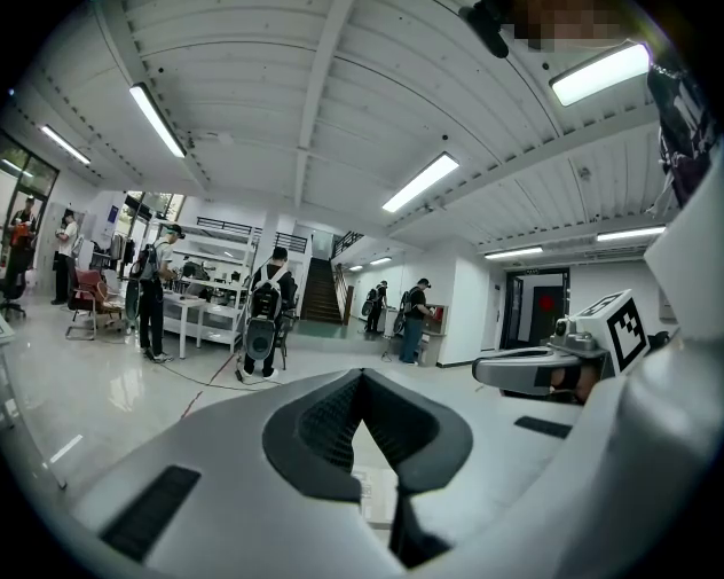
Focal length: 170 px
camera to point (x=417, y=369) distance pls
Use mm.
3085mm from the camera.
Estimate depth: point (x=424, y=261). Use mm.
Somewhere near 4252mm.
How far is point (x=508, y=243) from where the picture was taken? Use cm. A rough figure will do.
Its depth is about 299cm.
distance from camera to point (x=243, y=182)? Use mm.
Looks like 2464mm.
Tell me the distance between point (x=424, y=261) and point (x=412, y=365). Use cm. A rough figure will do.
Close to 251cm.
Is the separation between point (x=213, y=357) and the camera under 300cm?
yes
